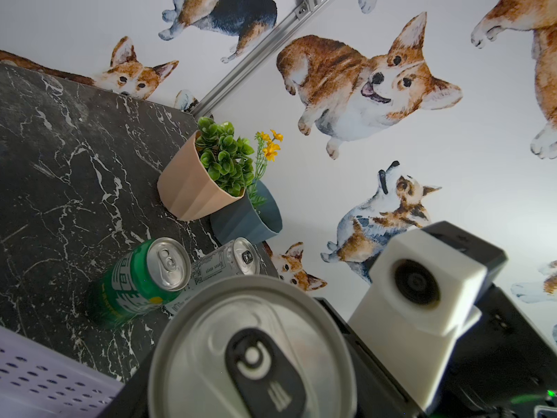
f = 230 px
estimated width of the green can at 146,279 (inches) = 2.3
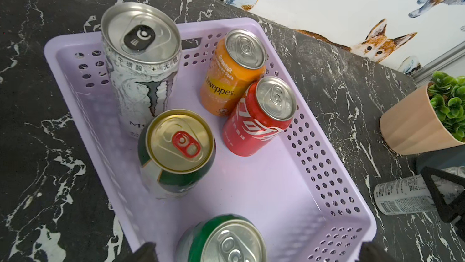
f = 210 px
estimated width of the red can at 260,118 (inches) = 2.4
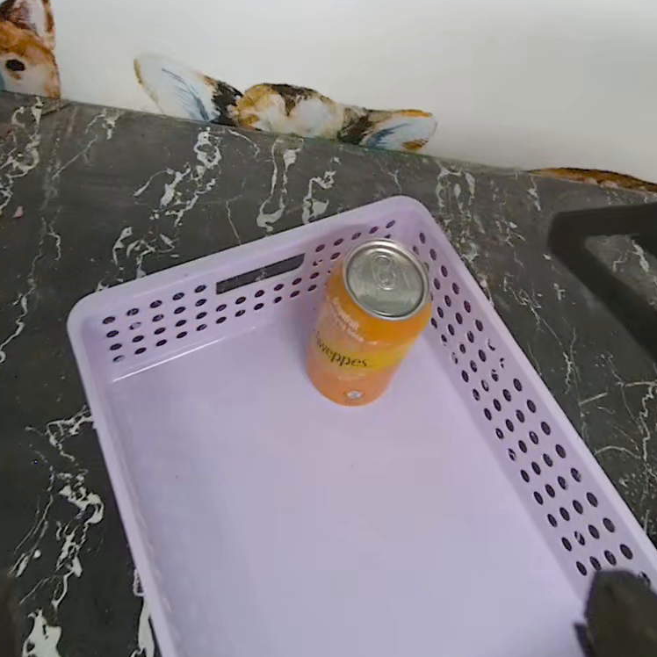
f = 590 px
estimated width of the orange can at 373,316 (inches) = 2.3
